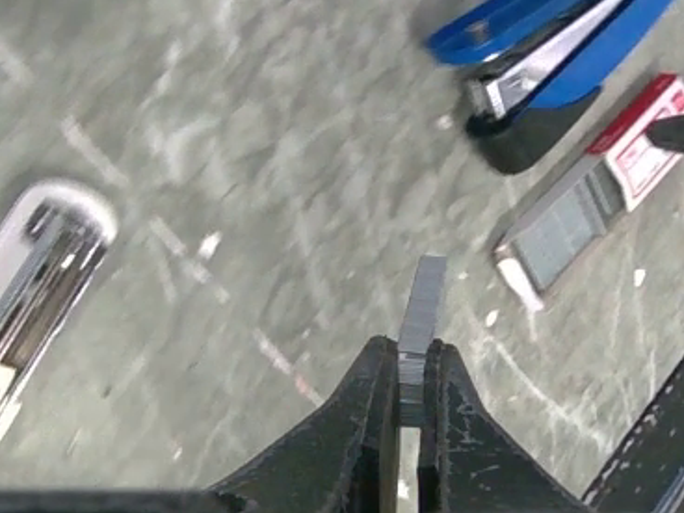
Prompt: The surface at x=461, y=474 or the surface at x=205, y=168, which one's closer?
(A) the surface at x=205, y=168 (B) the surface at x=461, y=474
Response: (B) the surface at x=461, y=474

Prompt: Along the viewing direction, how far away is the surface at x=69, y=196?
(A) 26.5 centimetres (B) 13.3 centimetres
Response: (A) 26.5 centimetres

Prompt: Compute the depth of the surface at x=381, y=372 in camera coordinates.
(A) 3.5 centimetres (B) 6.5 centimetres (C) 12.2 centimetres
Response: (C) 12.2 centimetres

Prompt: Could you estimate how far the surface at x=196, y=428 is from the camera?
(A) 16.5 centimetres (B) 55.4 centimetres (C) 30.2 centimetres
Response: (C) 30.2 centimetres

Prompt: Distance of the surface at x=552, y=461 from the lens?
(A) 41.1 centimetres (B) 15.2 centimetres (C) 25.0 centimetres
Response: (A) 41.1 centimetres

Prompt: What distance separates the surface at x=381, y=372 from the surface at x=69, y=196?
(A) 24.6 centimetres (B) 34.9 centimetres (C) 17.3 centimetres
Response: (C) 17.3 centimetres

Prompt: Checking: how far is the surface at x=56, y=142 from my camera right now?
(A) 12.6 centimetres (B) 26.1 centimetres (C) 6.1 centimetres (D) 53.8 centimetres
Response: (B) 26.1 centimetres

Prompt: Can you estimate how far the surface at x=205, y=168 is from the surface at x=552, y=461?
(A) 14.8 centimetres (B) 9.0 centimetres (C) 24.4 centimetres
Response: (C) 24.4 centimetres

